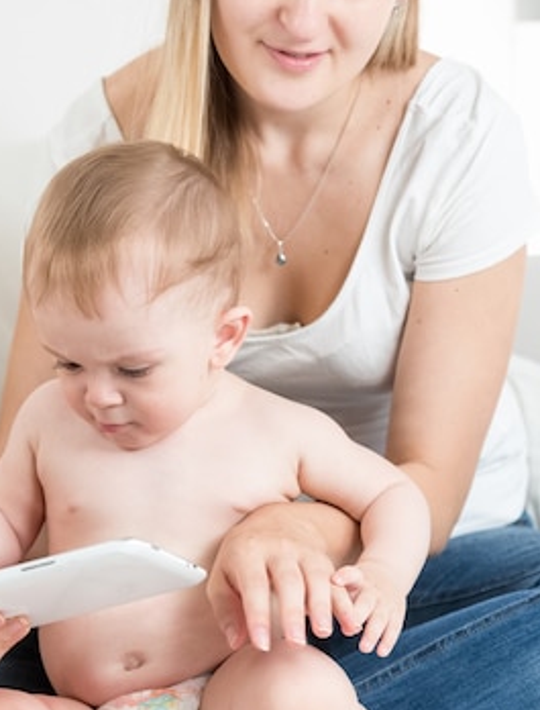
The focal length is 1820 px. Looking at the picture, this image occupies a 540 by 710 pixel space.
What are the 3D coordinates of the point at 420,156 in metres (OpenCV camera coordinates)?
(0.14, -0.19, 1.73)

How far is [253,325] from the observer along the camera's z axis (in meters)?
1.75

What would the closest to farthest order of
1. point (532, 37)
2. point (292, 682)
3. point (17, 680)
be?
point (292, 682), point (17, 680), point (532, 37)

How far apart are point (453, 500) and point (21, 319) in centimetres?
43

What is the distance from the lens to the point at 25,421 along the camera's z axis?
4.89ft

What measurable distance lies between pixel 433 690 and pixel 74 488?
33 cm

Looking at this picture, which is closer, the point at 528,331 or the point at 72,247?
the point at 72,247

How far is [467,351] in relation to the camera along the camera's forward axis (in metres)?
1.66

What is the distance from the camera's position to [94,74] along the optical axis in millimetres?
2742

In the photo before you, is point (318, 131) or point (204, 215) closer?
point (204, 215)

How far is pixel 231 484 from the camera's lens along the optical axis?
4.67 feet

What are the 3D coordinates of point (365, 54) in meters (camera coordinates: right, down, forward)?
(0.09, -0.27, 1.64)

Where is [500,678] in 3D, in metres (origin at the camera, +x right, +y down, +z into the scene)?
(0.18, 0.26, 1.46)

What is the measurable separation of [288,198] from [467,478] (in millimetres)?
355

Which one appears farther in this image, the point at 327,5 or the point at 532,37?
the point at 532,37

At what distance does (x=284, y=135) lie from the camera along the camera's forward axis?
6.00ft

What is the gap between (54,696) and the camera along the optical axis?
1.44 metres

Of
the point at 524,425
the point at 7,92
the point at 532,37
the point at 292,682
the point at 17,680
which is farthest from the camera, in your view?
the point at 532,37

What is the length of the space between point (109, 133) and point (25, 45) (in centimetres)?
82

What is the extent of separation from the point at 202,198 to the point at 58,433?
0.78 ft

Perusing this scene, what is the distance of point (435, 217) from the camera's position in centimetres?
170

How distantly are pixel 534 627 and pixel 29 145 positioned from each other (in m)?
1.09

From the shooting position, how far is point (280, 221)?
1803 mm
